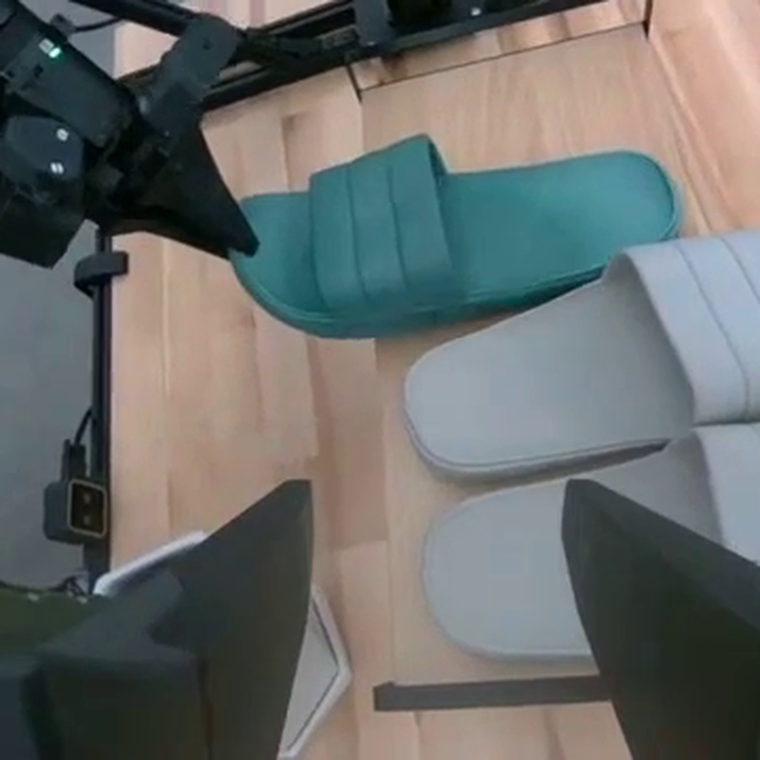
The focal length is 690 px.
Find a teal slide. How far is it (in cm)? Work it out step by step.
Location: (414, 245)
Endpoints: (236, 273), (667, 177)
Span in pixels = sqrt((667 - 236)^2 + (273 - 177)^2) = 442 px
Real span: about 25.1 cm
Depth = focal length * real span / span in pixels = 690 * 25.1 / 442 = 39.2 cm
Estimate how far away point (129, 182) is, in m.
0.345
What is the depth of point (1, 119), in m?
0.311
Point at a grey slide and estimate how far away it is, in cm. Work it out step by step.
Location: (742, 326)
Endpoints: (652, 246), (685, 431)
Span in pixels = sqrt((685 - 652)^2 + (431 - 246)^2) = 188 px
Real span: about 9.1 cm
Depth = focal length * real span / span in pixels = 690 * 9.1 / 188 = 33.4 cm
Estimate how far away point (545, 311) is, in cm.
37.3
